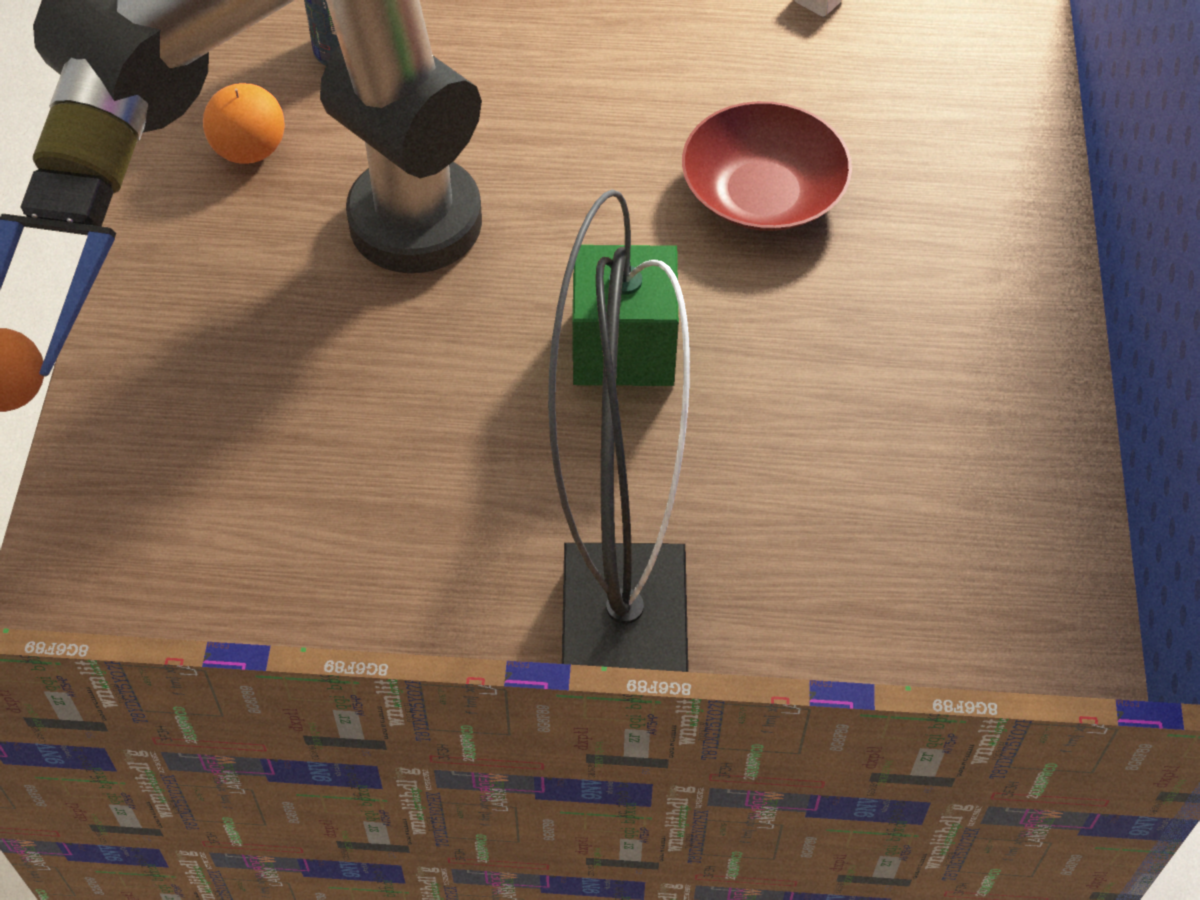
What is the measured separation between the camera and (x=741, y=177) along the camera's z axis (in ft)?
5.761

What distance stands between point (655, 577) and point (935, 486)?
279 mm

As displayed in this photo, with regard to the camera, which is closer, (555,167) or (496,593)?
(496,593)

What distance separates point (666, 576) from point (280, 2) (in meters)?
0.551

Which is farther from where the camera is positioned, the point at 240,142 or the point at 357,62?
the point at 240,142

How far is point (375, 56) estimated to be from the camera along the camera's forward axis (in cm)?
148.0

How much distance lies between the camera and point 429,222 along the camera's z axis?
1.674m

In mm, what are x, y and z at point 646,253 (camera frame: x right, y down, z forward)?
(41, -173, 1581)

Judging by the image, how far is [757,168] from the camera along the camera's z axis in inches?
69.39

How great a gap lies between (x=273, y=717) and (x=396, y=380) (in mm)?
402

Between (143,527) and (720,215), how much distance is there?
1.964 ft

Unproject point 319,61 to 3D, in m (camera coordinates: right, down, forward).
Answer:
(-0.288, -0.398, 1.837)

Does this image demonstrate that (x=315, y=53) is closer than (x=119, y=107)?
No

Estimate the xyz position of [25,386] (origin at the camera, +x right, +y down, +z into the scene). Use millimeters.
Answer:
(-442, -49, 1379)

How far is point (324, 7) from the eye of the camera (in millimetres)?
1764

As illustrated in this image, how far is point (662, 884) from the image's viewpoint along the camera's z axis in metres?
1.556

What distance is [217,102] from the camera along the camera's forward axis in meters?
1.720

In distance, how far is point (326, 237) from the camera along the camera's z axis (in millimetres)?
1716

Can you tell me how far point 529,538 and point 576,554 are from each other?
0.251 feet

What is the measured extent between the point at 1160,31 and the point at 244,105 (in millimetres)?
841

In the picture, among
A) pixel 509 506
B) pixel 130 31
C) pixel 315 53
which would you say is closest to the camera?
pixel 130 31

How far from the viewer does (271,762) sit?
139.1 centimetres

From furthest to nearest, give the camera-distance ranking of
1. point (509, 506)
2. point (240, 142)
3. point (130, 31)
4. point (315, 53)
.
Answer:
point (315, 53)
point (240, 142)
point (509, 506)
point (130, 31)
